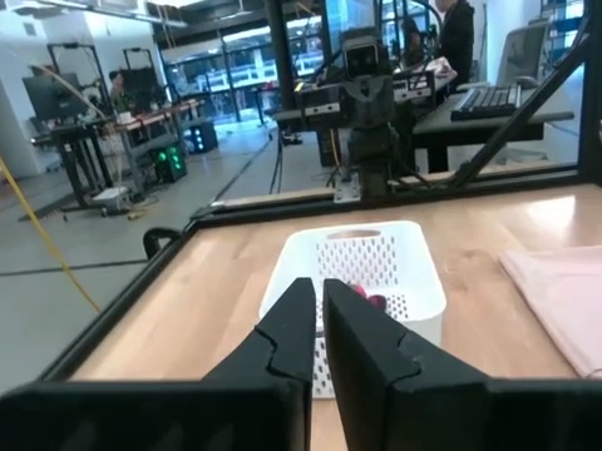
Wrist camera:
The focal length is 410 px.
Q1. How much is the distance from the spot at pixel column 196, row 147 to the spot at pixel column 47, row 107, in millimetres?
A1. 1816 mm

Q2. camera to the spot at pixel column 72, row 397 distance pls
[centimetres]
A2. 3.4 cm

